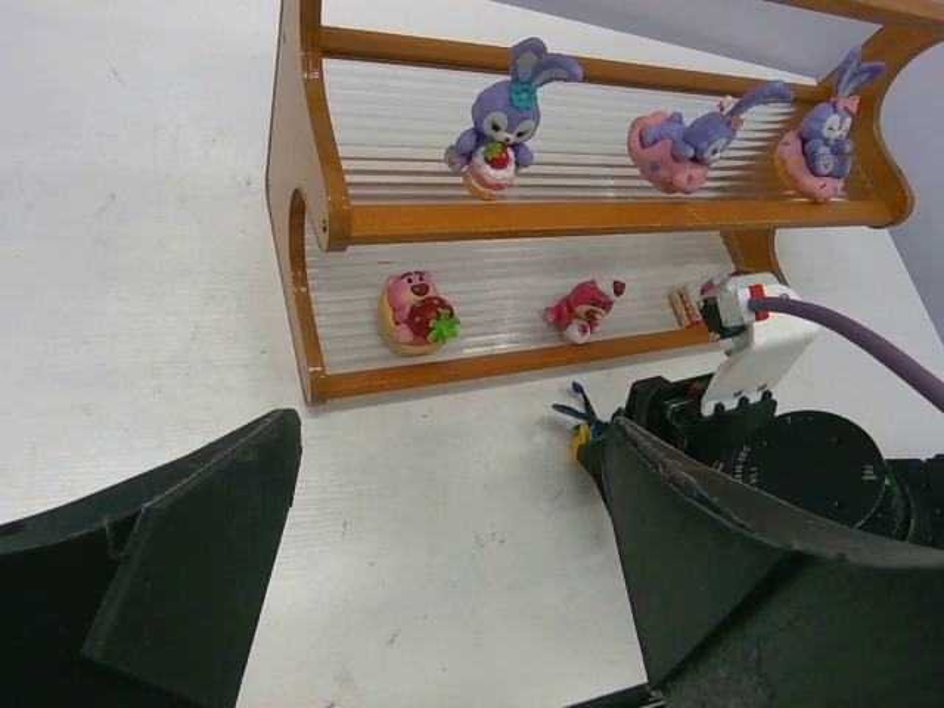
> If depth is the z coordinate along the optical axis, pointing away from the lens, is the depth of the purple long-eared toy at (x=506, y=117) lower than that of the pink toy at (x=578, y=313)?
yes
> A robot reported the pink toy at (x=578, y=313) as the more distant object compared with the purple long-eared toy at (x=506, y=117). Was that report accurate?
yes
